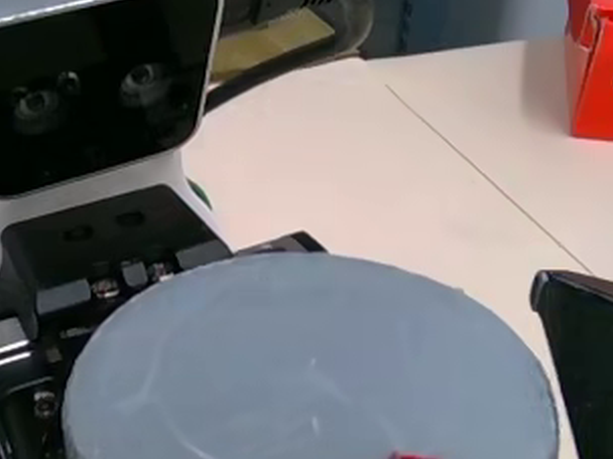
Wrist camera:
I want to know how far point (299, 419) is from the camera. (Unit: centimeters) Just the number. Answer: 7.4
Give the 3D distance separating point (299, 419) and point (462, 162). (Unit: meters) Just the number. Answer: 0.506
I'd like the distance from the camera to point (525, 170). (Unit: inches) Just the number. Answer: 22.0
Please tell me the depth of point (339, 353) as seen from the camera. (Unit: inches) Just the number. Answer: 3.3
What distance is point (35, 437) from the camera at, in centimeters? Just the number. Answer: 11.1
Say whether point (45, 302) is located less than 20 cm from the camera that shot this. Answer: yes
